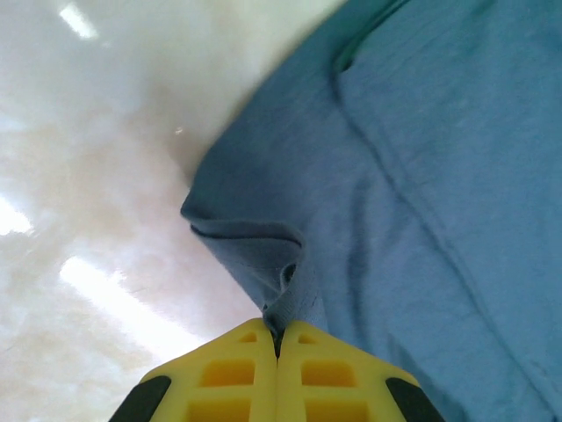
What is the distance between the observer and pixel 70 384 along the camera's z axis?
0.466 ft

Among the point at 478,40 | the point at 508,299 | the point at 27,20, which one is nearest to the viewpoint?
the point at 27,20

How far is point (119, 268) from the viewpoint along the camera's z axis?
0.132 meters

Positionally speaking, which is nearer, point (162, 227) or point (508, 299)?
point (162, 227)

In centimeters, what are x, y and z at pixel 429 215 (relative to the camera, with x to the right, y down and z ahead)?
(7.7, 0.1, 17.1)

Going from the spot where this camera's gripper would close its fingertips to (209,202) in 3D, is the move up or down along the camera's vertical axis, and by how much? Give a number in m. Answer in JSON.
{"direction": "up", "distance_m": 0.039}

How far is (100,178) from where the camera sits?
0.391 feet

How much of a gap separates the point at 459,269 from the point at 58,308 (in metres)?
0.194

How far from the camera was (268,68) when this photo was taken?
12.6 cm

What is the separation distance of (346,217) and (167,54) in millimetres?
97

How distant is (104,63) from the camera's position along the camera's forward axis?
10.8 cm

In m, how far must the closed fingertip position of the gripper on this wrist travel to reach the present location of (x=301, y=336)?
0.014

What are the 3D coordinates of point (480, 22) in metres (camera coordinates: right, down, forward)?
(0.090, -0.084, 0.149)

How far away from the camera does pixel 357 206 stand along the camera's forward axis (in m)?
0.157

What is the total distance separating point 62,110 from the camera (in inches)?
4.28

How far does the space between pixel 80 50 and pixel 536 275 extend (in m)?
0.268

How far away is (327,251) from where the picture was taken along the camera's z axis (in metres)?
0.160

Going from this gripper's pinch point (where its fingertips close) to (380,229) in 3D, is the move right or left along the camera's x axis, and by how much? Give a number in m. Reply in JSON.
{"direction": "right", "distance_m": 0.050}

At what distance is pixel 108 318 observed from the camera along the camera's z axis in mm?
138

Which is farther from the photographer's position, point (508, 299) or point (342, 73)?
point (508, 299)

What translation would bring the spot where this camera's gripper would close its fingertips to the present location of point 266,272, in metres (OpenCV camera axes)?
(-0.004, -0.012, 0.041)

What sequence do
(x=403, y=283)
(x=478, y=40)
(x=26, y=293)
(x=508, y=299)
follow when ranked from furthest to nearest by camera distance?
1. (x=508, y=299)
2. (x=403, y=283)
3. (x=478, y=40)
4. (x=26, y=293)

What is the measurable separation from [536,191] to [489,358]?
116 millimetres

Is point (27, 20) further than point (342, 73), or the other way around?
point (342, 73)

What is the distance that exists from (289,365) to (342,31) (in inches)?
4.72

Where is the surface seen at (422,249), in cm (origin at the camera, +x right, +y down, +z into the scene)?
(7.7, 1.8, 17.9)

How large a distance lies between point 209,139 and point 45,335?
9.8 cm
